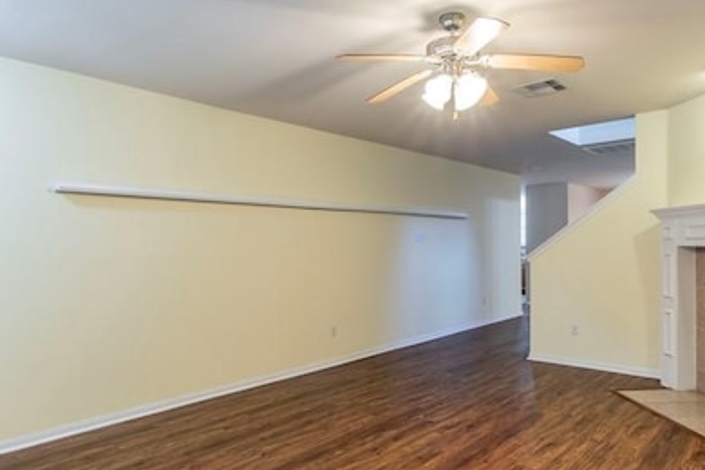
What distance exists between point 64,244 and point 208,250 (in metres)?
1.13

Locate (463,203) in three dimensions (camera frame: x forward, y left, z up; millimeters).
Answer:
(7398, -1737, 474)

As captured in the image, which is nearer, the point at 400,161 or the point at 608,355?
the point at 608,355

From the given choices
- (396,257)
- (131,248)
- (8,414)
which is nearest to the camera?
(8,414)

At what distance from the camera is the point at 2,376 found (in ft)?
10.8

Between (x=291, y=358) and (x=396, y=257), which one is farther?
(x=396, y=257)

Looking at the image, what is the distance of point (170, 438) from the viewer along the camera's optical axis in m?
3.43

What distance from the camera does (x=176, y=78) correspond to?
376cm

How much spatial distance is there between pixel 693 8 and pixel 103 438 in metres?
4.57

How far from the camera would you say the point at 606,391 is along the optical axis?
421 centimetres

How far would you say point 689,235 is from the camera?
399 centimetres

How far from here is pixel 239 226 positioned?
15.2 ft

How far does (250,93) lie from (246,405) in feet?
8.60

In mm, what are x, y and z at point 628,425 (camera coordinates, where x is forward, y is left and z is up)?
(3401, -2037, -1409)

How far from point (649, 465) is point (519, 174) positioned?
6.32 m

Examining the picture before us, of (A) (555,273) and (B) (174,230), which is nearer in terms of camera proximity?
(B) (174,230)

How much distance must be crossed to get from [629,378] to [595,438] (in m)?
1.73

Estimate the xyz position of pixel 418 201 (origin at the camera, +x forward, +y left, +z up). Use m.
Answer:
(6.59, -0.92, 0.44)

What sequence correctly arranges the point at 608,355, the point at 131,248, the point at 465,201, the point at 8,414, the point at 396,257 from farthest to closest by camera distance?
the point at 465,201 > the point at 396,257 > the point at 608,355 > the point at 131,248 > the point at 8,414

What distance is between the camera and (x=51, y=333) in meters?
3.50

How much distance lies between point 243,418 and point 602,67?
377cm

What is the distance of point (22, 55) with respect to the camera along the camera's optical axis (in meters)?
3.34

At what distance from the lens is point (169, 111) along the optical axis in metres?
4.19
